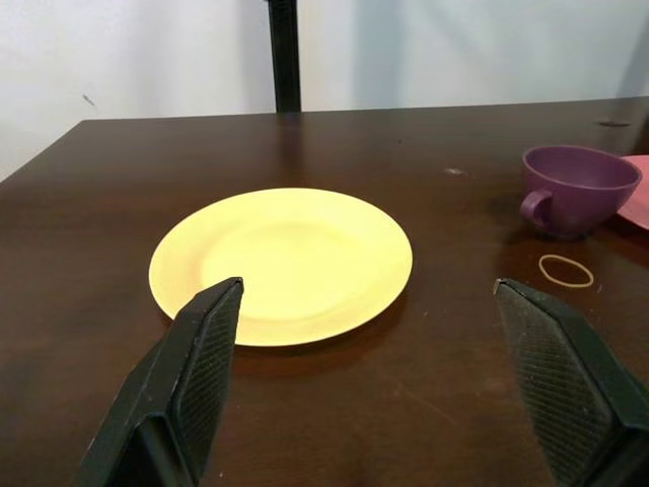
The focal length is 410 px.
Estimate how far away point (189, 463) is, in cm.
7.3
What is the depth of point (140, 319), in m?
0.283
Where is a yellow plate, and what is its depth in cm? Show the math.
Pixel: (322, 261)
Endpoints: (150, 267), (411, 267)
Apparent span = 411 − 150 = 261 px
Physical span ≈ 19.1 cm
Distance from the camera = focal length × physical span ÷ apparent span = 410 × 19.1 ÷ 261 = 30.0 cm
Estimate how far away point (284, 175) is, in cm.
47.2
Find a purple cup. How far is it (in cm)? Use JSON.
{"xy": [562, 190], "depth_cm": 33.0}
